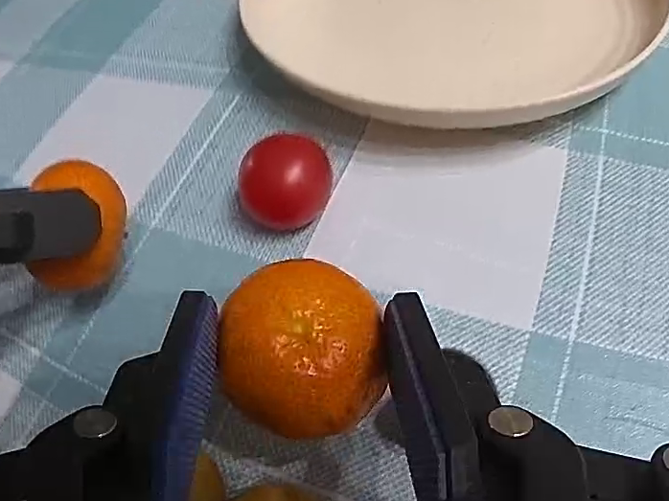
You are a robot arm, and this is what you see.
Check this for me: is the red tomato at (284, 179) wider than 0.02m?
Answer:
yes
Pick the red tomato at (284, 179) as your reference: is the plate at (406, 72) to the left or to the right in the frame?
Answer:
right
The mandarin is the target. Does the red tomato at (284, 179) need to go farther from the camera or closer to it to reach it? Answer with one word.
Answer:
closer
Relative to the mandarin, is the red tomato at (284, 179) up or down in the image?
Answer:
up
